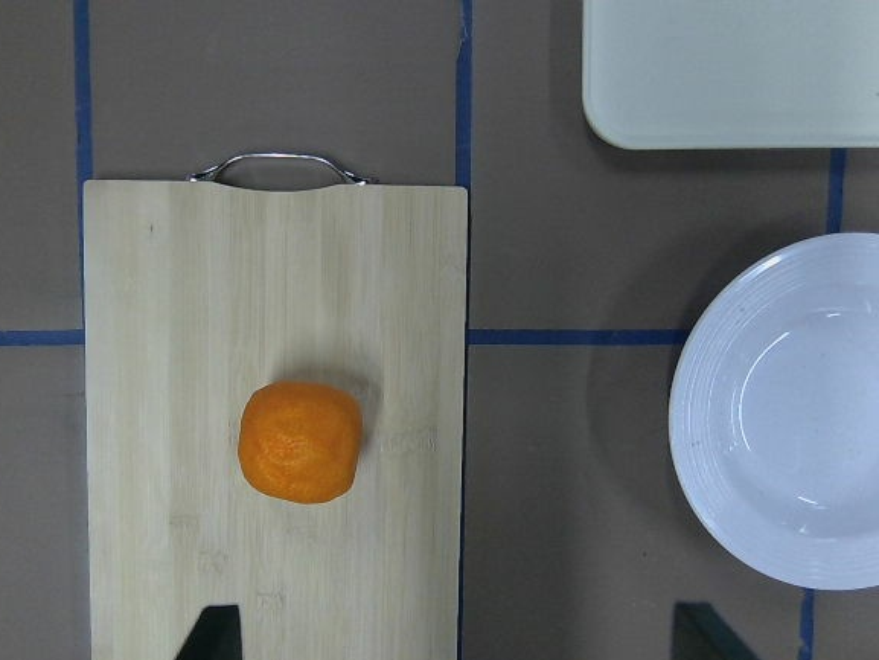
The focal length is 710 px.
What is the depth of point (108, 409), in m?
0.456
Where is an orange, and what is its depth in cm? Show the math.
Pixel: (297, 427)
Opposite edges: (239, 435), (359, 448)
Span in the image = √((359 - 239)² + (448 - 435)²) = 121 px
True span ≈ 6.8 cm
Distance from the camera = focal length · true span / span in the image = 710 · 6.8 / 121 = 39.9 cm
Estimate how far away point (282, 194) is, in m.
0.446
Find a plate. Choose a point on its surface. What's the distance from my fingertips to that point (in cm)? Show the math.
Where the fingertips would meet: pixel (450, 622), depth ≈ 16.0 cm
Plate: pixel (776, 384), depth ≈ 45.8 cm
Forward = object depth - fingertip depth = 45.8 - 16.0 = 29.8 cm
Right of the fingertips ≈ 23.5 cm
Down from the fingertips ≈ -4.7 cm
Total distance = √(forward² + right² + down²) = √(29.8² + 23.5² + (-4.7)²) = 38.2 cm
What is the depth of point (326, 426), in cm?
39.1
